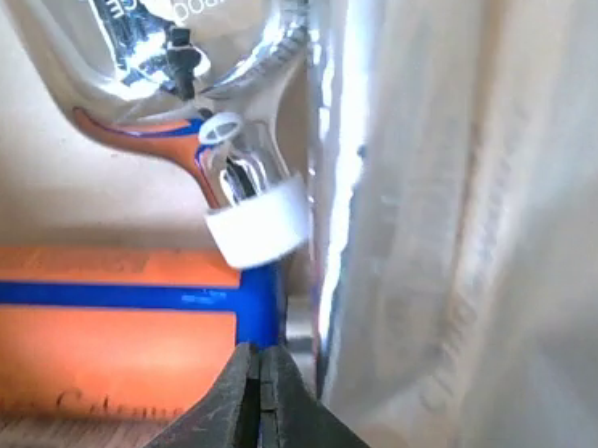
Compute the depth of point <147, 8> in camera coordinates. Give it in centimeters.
15.6 cm
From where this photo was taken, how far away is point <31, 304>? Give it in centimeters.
18.3 cm
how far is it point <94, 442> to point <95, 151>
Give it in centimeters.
9.9 cm
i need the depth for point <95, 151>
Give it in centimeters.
21.9 cm
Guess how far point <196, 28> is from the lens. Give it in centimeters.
15.9 cm
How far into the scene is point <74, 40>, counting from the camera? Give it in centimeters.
16.0 cm
